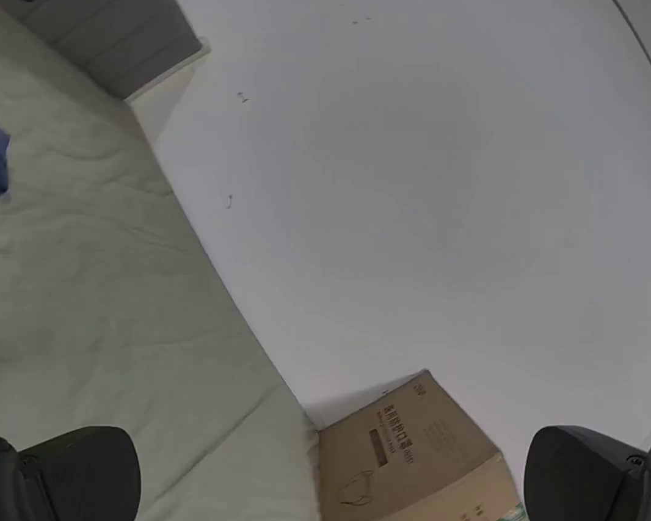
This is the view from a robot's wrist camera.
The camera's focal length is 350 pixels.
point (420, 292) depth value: 4.1 ft
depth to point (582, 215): 4.1 ft
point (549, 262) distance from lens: 4.2 ft
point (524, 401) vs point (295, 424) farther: Point (524, 401)
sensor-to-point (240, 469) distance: 1.9 ft
